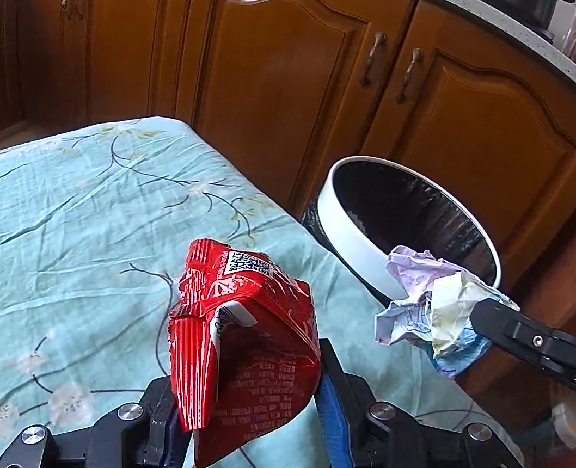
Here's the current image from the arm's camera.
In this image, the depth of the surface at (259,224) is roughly 11 inches.
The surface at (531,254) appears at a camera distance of 22 inches.
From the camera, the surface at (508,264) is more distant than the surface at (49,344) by 18 inches.
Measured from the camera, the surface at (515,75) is 17 inches away.
